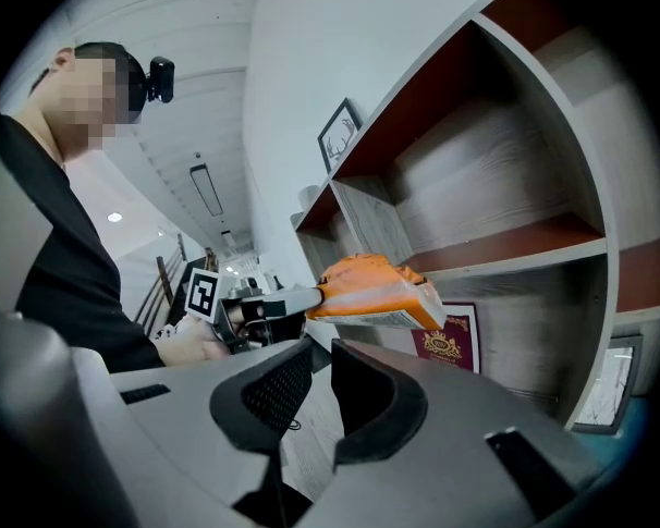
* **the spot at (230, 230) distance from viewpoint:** 3.747 m
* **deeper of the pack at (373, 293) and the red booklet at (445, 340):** The red booklet
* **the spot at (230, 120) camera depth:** 1.228 m
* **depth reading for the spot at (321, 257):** 0.595 m
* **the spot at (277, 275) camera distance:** 1.504 m
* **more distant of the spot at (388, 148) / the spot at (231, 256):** The spot at (231, 256)
